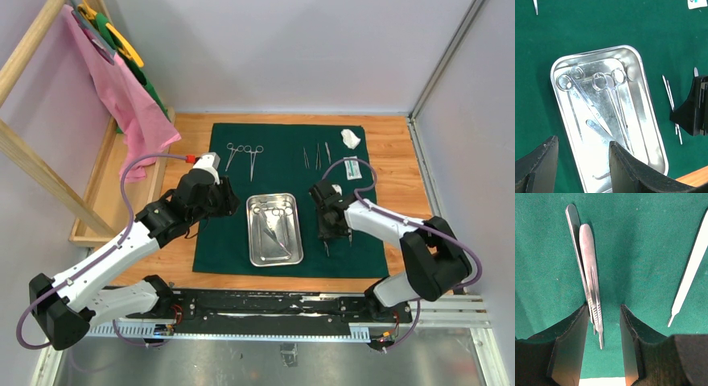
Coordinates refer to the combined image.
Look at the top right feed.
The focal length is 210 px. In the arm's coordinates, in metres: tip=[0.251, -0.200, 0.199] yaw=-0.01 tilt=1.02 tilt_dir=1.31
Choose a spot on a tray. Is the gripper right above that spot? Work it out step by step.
Tray: at (650, 114)
Going straight down, the gripper lands at: (538, 140)
Error right in the picture ≈ 0.185 m
Error up in the picture ≈ 0.050 m
Picture right, in the arm's axes = (cos(yaw), sin(yaw)) = (cos(-0.01), sin(-0.01)) = (1.000, -0.010)
Picture up, in the arm's axes = (-sin(yaw), cos(yaw)) = (0.010, 1.000)
Move = error right × picture right + error up × picture up = 0.185 × (1.000, -0.010) + 0.050 × (0.010, 1.000) = (0.185, 0.048) m
Goal = tip + move = (0.251, -0.200) + (0.185, 0.048) = (0.436, -0.152) m
Distance to move = √(0.185² + 0.048²) = 0.191 m
Lined up (within 0.02 m)? 0.191 ≥ 0.02, so no
